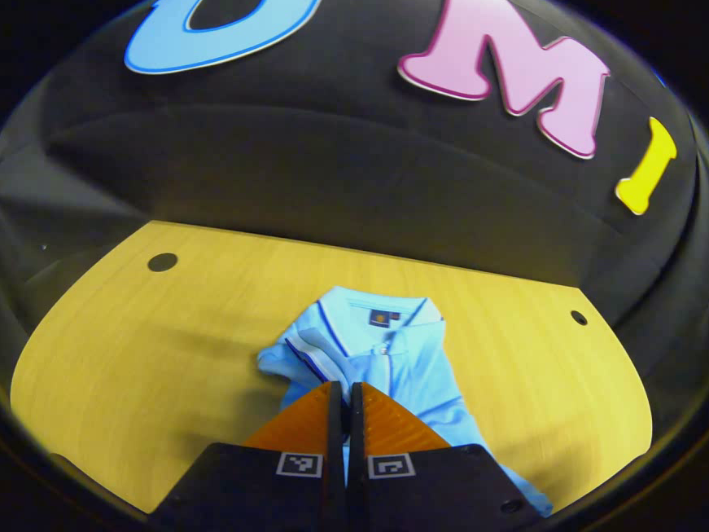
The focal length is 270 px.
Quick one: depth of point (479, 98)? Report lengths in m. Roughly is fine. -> 0.23 meters.
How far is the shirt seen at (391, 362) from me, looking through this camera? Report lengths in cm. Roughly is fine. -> 27 centimeters.
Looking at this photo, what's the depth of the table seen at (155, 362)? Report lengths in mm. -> 201 millimeters.
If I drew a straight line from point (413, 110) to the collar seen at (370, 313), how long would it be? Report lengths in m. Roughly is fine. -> 0.30 meters.
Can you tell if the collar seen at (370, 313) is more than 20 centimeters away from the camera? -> Yes.
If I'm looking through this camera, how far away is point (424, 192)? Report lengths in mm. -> 353 millimeters.
